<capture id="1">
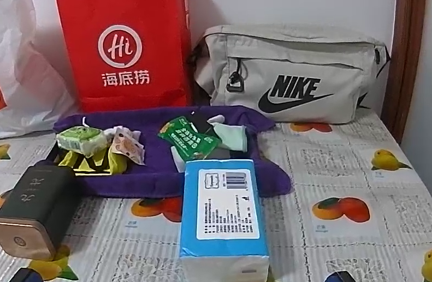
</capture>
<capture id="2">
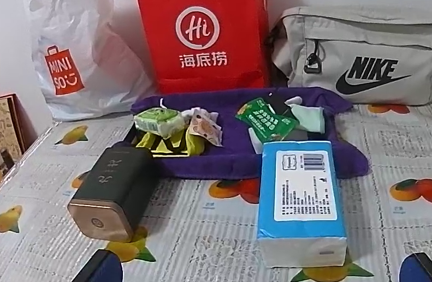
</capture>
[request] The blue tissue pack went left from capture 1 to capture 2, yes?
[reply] no
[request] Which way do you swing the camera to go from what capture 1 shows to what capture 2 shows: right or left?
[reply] left
